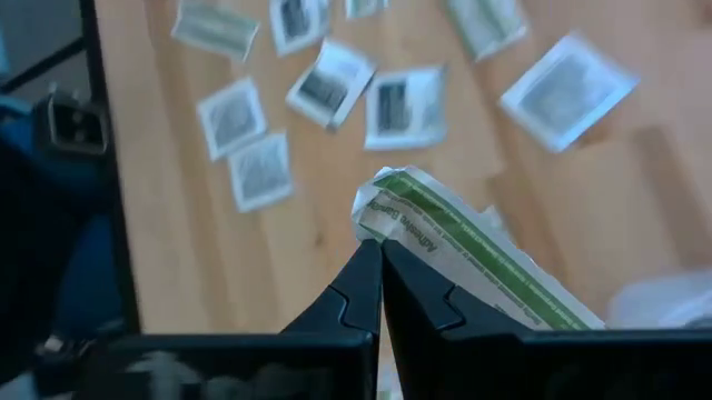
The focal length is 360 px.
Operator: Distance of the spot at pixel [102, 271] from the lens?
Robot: ~570 mm
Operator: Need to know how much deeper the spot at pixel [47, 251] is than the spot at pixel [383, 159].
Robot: ~311 mm
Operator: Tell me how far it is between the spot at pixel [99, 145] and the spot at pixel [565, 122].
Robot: ~371 mm
